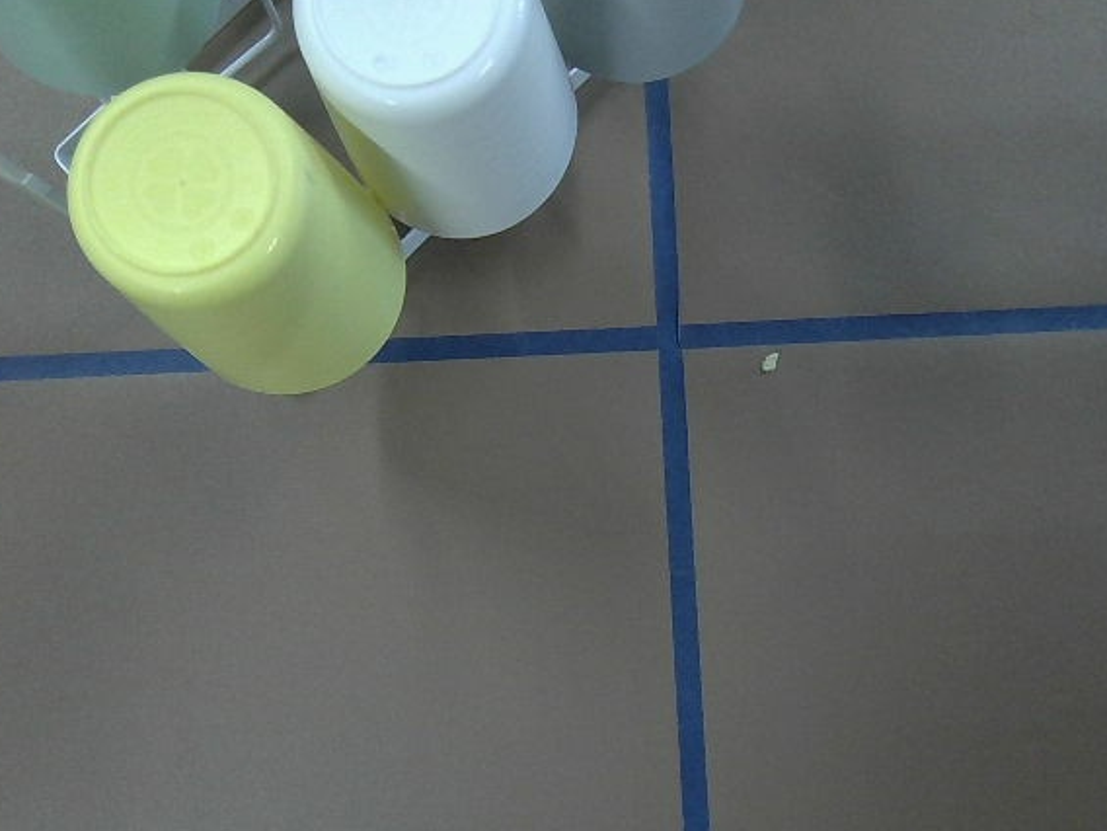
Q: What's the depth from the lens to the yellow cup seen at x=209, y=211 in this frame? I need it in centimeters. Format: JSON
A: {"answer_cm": 20.7}
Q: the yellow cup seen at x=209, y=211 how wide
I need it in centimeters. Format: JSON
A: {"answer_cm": 5.9}
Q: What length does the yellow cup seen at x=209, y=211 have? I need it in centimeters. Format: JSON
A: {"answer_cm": 9.8}
